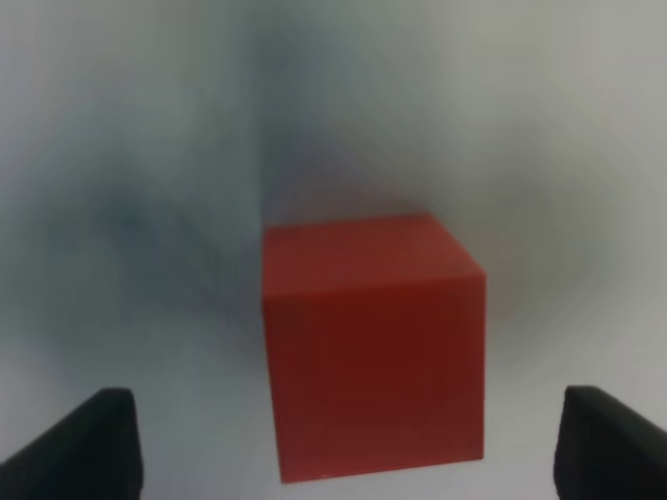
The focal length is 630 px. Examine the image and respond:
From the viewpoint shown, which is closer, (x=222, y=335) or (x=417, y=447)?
(x=417, y=447)

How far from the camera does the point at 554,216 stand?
5.98 inches

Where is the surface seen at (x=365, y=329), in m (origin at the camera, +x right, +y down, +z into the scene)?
(0.005, 0.014, 0.115)

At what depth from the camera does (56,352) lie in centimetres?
14.7

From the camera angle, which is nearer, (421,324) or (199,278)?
(421,324)

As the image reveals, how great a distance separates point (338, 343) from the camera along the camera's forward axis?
0.115 meters

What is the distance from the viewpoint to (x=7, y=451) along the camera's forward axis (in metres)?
0.156

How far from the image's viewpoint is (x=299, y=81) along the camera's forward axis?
13.4 centimetres

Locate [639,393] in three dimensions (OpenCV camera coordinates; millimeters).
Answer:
(81, 37, 171)

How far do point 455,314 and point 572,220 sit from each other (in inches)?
2.12

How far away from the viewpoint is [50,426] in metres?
0.154

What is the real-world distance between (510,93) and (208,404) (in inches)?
4.02

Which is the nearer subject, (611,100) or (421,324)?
(421,324)

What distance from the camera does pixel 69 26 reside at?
0.412ft

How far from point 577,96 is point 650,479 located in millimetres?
87

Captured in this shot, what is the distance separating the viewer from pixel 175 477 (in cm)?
16.2

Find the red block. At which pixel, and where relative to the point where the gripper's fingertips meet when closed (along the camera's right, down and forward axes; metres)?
[374,344], offset (0.003, -0.014, -0.008)

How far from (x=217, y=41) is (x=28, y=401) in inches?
3.69
